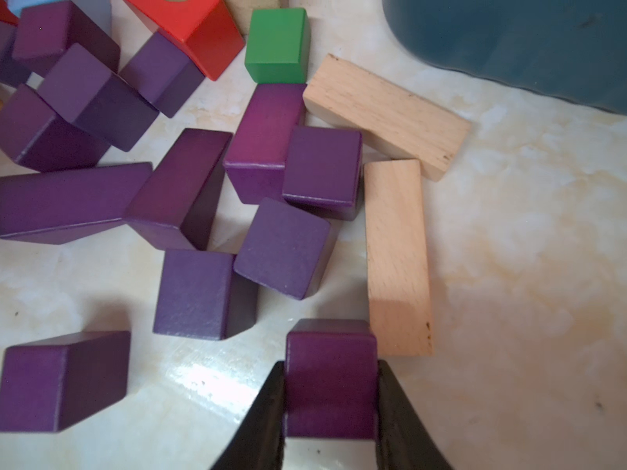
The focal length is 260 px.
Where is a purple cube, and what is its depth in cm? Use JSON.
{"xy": [256, 155], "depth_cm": 11.5}
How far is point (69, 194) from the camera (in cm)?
13.0
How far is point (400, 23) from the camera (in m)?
0.12
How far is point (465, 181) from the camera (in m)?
0.12
